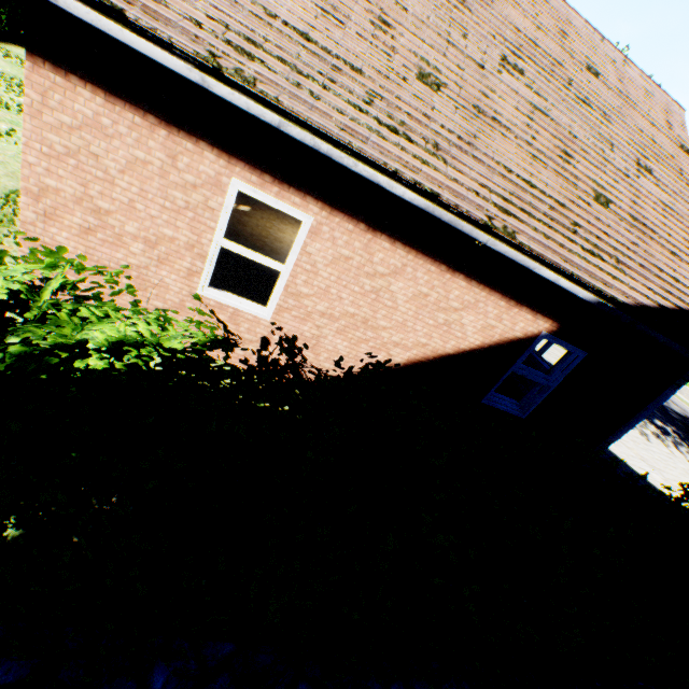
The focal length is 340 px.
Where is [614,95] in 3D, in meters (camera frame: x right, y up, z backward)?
(5.50, 5.08, -7.03)

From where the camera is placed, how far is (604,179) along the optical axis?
5852 mm

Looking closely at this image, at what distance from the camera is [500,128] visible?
4.98 meters

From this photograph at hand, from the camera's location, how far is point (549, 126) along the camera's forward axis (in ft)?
18.3

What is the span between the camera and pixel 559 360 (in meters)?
17.0

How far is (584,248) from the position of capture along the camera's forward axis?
16.4 ft

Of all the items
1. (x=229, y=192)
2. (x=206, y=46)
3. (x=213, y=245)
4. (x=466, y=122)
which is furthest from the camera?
(x=466, y=122)

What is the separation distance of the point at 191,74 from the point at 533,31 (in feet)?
21.8

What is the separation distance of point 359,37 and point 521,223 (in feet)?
10.2

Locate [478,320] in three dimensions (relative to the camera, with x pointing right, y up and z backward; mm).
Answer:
(2058, 372, -5289)

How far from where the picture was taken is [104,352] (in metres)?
1.39

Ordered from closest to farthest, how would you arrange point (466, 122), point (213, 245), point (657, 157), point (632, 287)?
point (213, 245)
point (466, 122)
point (632, 287)
point (657, 157)

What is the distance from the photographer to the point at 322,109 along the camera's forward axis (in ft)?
12.1

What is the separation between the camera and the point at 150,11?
317 cm

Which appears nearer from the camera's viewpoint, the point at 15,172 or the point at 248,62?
the point at 248,62

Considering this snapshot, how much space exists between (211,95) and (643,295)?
642 cm

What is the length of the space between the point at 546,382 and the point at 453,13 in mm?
6142

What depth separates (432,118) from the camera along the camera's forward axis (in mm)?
4406

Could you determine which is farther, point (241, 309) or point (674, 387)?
point (674, 387)

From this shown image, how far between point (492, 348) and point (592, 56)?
268 inches

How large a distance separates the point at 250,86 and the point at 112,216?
88.6 inches

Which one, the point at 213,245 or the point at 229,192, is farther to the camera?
the point at 213,245

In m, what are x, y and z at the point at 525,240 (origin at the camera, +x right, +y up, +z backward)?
(2.37, 1.36, -4.50)
